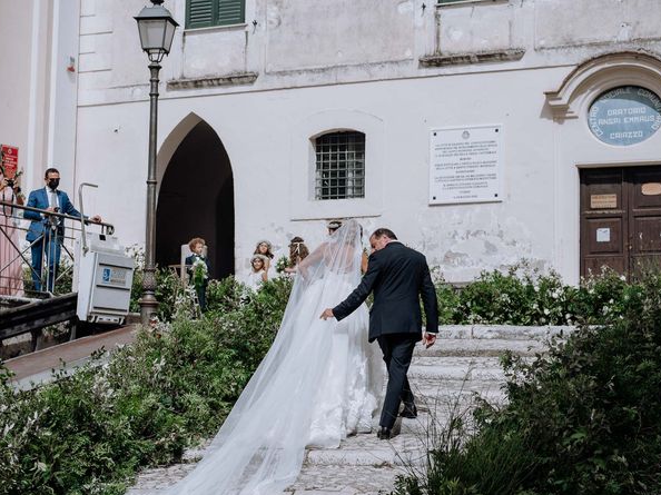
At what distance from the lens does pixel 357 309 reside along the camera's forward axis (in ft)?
33.0

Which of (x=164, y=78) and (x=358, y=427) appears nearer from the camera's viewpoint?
(x=358, y=427)

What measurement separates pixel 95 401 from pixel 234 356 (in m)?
2.28

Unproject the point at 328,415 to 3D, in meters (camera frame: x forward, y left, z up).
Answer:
(9.40, 0.01, -1.40)

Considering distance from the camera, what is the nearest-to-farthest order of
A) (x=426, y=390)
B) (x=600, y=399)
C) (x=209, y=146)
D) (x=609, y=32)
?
(x=600, y=399) → (x=426, y=390) → (x=609, y=32) → (x=209, y=146)

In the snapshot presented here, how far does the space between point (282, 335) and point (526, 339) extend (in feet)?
13.0

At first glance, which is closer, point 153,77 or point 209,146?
point 153,77

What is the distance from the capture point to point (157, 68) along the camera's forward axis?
13659mm

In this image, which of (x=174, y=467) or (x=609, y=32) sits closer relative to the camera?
(x=174, y=467)

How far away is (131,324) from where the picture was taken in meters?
15.2

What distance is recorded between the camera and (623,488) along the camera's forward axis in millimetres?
7055

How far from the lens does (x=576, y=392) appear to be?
736 centimetres

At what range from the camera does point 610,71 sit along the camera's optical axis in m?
16.6

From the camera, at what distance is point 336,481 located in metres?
8.29

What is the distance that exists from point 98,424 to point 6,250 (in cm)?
641

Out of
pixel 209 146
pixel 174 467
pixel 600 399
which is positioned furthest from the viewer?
pixel 209 146

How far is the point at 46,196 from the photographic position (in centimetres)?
1521

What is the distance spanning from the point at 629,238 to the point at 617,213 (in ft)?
1.41

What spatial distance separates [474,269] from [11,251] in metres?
6.87

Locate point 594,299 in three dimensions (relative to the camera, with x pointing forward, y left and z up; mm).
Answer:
(14094, -3316, -656)

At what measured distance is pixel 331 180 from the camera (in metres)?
18.7

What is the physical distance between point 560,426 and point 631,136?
10.2 meters

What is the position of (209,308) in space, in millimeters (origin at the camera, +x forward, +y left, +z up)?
(15988, 1714, -869)
